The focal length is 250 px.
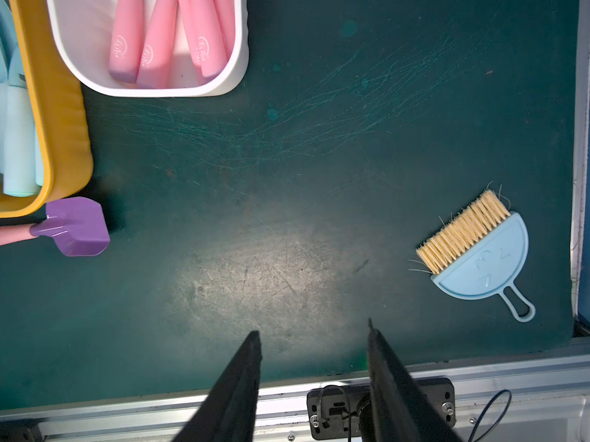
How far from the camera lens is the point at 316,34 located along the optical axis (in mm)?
258

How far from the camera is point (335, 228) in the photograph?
30.4 cm

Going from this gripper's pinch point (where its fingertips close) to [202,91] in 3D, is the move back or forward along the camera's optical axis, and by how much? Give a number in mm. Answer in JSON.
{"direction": "forward", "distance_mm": 120}

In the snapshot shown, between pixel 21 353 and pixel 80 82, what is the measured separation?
1.180ft

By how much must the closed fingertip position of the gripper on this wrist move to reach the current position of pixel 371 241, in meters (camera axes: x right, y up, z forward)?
(0.090, 0.024, 0.207)

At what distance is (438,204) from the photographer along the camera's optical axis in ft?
0.944

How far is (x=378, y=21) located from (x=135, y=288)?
41.9cm

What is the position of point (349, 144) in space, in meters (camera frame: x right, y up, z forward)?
(0.064, 0.083, 0.281)

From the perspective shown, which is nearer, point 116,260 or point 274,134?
point 274,134

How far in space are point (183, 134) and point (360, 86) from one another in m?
0.209

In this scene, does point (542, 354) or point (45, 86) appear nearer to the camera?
point (45, 86)

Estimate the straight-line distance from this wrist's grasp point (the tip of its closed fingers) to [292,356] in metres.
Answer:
0.283

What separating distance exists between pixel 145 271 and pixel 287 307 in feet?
0.618

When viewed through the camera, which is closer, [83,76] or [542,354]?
[83,76]

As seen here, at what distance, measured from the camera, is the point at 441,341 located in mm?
328

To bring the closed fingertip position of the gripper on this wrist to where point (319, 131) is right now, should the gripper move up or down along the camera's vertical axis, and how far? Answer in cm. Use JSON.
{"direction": "up", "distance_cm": 14.2}

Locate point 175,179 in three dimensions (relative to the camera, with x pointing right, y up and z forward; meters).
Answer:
(-0.142, 0.047, 0.306)

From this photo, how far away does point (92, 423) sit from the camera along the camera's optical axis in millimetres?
399

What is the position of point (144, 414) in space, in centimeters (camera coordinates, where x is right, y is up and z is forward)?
(-21.7, -26.2, 38.9)

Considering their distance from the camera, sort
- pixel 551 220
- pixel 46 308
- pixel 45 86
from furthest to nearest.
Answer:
pixel 46 308 → pixel 551 220 → pixel 45 86

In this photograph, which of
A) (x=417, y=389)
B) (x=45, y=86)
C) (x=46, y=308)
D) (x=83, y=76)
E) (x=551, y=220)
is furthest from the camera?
(x=46, y=308)

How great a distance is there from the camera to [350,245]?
1.010 ft

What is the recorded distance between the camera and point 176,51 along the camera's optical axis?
0.268m

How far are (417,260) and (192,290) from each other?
0.958 feet

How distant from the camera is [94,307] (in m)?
0.355

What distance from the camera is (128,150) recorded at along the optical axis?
30.3 cm

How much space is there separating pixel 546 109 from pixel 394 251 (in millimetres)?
222
